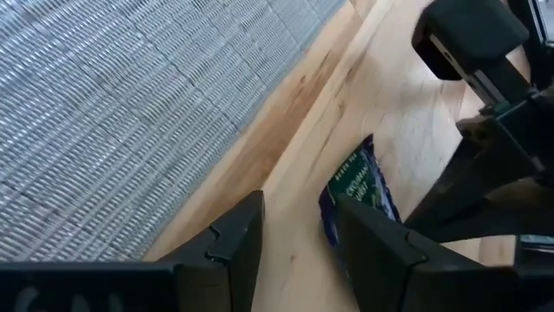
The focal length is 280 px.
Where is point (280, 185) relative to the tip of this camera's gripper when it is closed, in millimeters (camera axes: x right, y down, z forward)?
(-10, -8, 8)

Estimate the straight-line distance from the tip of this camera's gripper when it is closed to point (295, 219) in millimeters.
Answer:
14

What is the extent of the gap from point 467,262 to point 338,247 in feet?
0.257

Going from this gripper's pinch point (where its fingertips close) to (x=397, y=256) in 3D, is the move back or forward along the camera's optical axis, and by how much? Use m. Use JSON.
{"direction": "back", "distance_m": 0.046}

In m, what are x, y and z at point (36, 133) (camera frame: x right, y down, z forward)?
(-0.062, -0.006, 0.071)

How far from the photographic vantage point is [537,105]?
12.1cm

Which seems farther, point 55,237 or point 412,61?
point 412,61

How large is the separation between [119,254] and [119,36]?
6.5 cm

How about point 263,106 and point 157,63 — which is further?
point 263,106

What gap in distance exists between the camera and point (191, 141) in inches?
3.77

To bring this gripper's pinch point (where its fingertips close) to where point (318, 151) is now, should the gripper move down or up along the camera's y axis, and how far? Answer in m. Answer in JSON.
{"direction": "up", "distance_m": 0.022}

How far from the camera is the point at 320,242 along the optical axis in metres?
0.129

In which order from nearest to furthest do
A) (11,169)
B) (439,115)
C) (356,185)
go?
(11,169) → (356,185) → (439,115)

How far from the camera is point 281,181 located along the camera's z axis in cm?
11.8

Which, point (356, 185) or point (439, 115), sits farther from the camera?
point (439, 115)

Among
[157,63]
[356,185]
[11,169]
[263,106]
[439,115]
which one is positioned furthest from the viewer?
[439,115]

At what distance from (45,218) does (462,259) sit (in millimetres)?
101

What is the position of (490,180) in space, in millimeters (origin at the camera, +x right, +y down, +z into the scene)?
(104, 11, 136)

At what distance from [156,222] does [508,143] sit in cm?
14.7

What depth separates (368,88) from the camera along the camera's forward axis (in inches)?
6.38

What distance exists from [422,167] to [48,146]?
202mm

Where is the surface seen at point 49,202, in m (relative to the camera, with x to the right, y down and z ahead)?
(-0.059, 0.011, 0.071)

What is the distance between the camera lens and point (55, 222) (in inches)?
2.83

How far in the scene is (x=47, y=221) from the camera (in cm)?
7.1

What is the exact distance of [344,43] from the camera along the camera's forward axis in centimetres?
15.2

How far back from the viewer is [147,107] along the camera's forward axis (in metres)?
0.088

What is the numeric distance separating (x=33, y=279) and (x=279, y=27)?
0.393 ft
